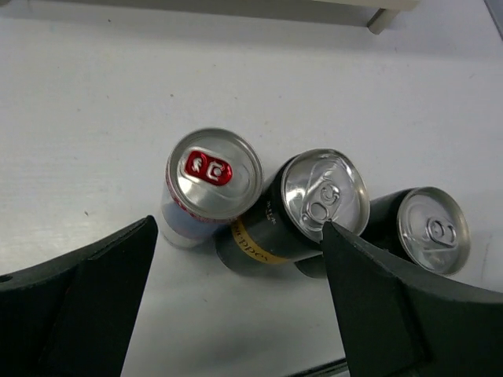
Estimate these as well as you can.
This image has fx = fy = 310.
Centering the tool tip on the dark can @ (x=317, y=188) calls for a sideways translation of 4.1 cm right.
Only counting the approach direction, the dark can @ (x=317, y=188) is forward of the fingertip plane by 2.3 cm.
